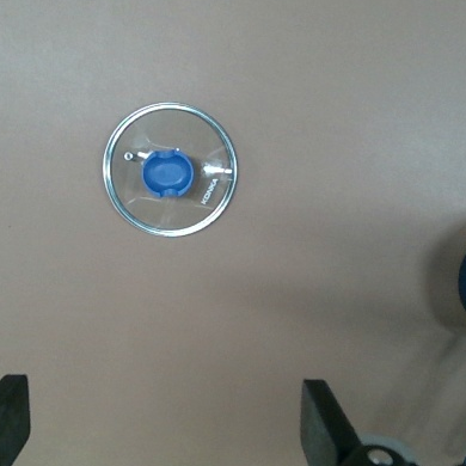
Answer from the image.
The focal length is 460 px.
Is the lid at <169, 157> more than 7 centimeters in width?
yes
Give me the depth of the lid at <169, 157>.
approx. 55.0 centimeters
